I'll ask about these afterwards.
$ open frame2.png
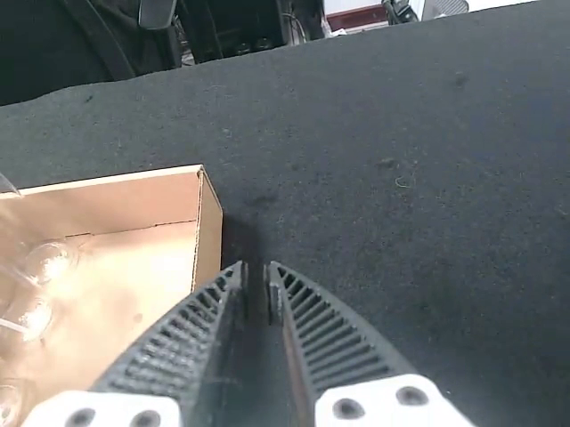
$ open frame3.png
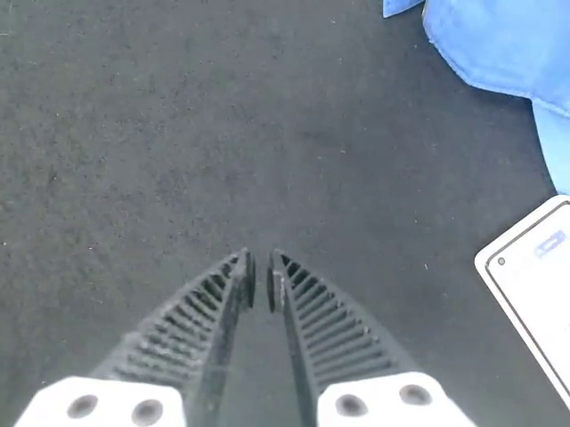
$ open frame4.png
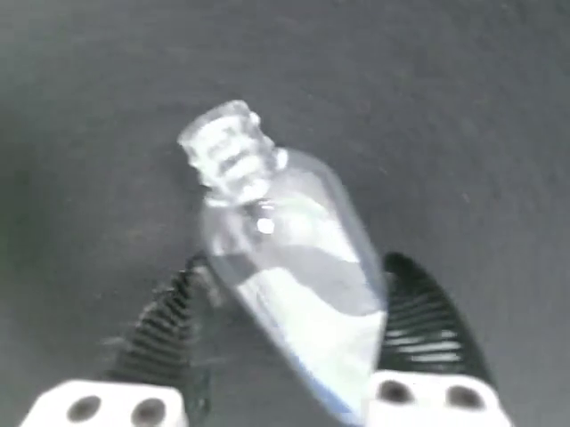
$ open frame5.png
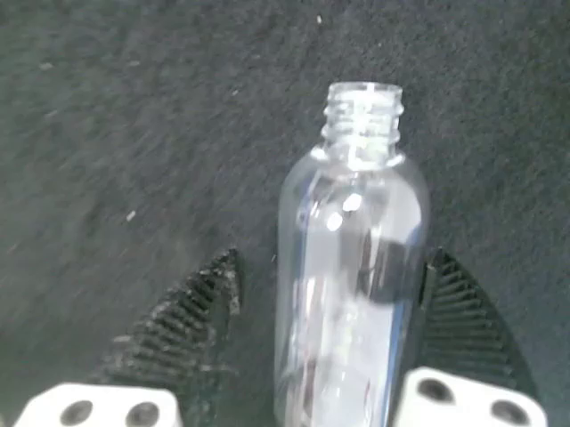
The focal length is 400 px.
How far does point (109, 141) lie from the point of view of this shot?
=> Roughly 12.4 centimetres
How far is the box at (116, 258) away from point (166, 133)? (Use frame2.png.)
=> Roughly 11.9 centimetres
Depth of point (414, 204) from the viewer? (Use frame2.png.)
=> Roughly 26.3 centimetres
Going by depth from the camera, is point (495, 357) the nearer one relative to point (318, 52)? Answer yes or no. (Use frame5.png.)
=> Yes
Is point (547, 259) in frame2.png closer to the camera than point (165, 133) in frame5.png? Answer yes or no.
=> No
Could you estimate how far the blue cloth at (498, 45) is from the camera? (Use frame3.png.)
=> Roughly 21.4 centimetres
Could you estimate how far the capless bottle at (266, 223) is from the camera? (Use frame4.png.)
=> Roughly 11.5 centimetres
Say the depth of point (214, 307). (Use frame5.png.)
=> Roughly 10.8 centimetres
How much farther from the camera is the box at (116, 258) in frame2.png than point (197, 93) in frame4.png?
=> 17.4 centimetres
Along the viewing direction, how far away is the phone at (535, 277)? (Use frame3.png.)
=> Roughly 24.5 centimetres
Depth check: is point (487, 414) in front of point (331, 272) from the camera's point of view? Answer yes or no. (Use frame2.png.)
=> Yes
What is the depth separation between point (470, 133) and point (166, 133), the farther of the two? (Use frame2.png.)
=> Roughly 6.3 centimetres
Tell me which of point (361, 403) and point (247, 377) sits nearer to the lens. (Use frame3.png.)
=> Point (361, 403)
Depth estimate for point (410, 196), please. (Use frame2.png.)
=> Roughly 26.7 centimetres
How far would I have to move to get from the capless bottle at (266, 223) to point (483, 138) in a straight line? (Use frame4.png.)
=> Roughly 7.6 centimetres
